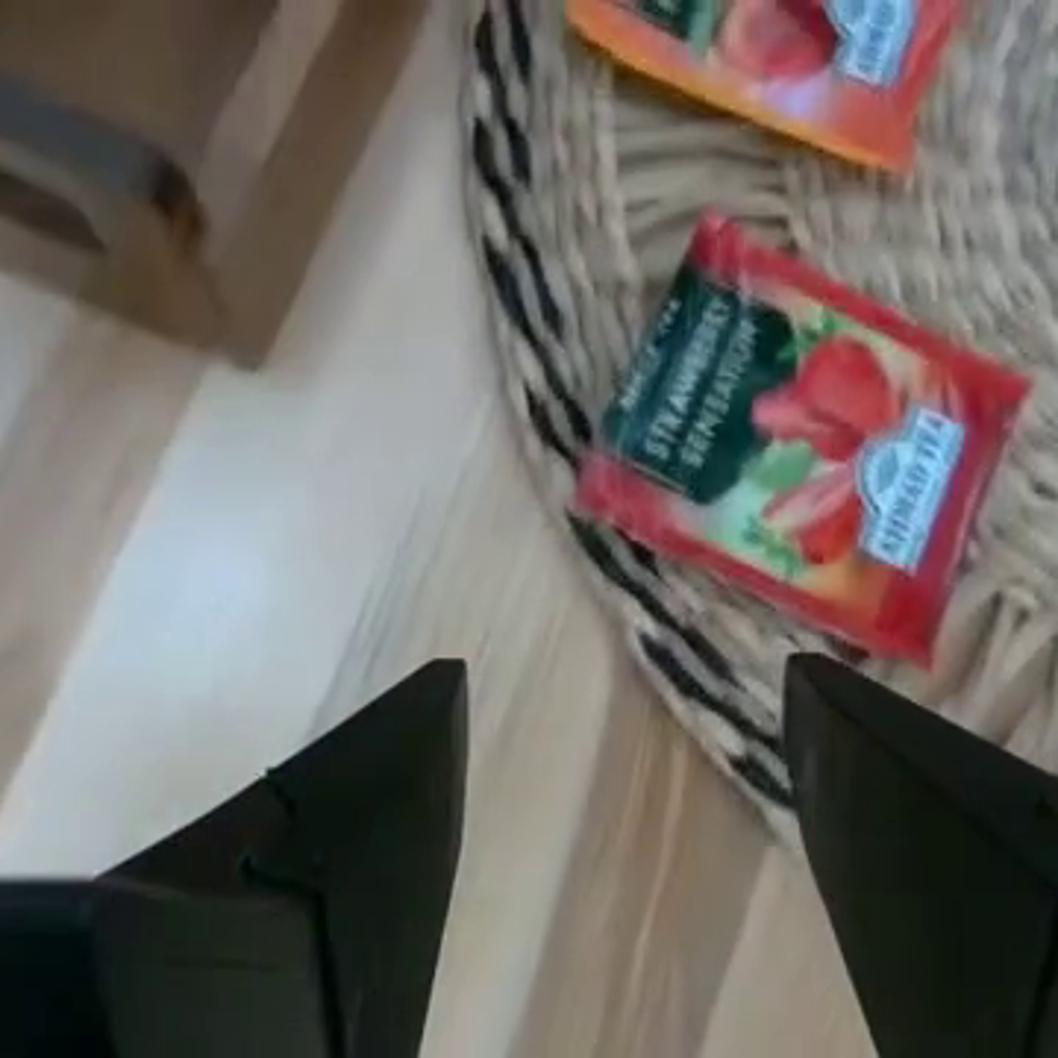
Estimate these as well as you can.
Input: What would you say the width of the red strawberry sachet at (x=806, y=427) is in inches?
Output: About 2.9 inches.
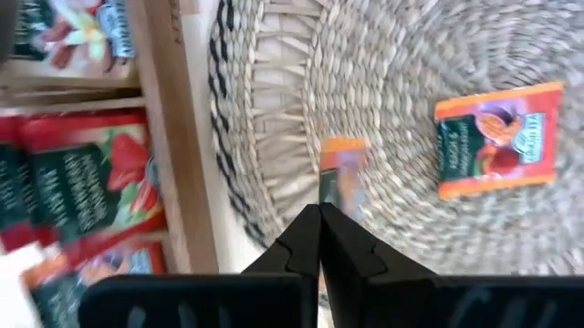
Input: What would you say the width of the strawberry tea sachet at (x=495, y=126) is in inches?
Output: About 2.9 inches.
